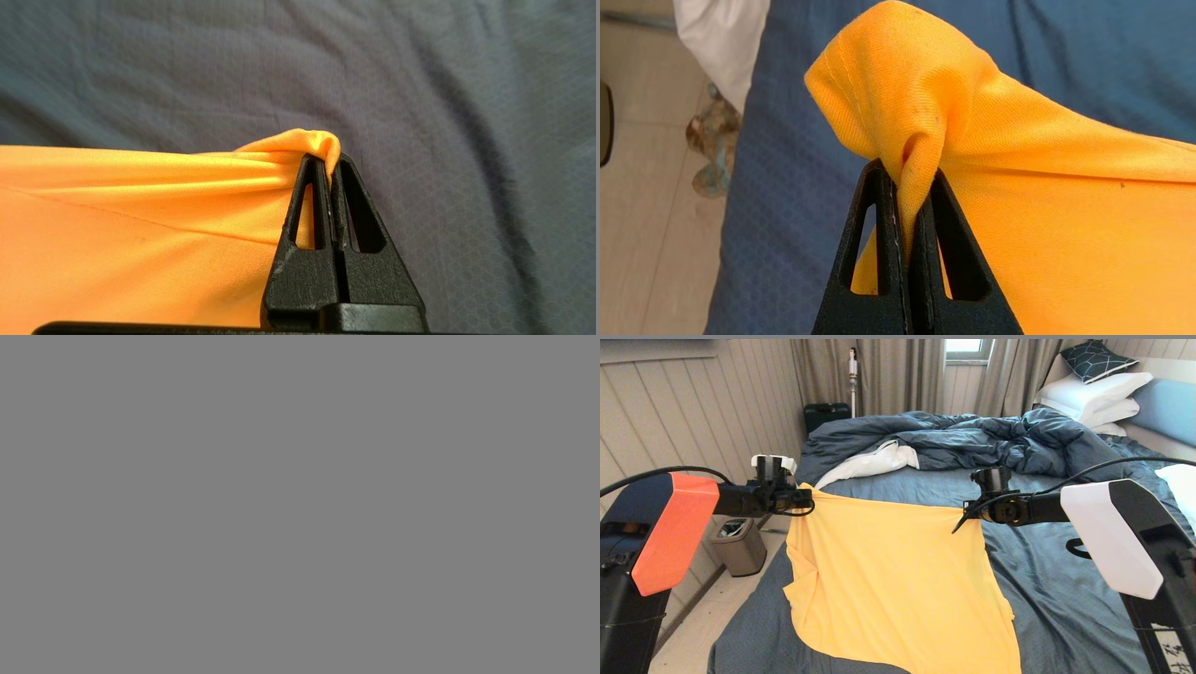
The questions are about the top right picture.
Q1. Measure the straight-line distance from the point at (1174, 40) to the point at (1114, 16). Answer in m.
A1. 0.045

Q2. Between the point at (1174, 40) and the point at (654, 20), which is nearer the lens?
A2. point at (1174, 40)

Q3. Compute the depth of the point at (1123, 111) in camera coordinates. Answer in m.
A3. 0.284

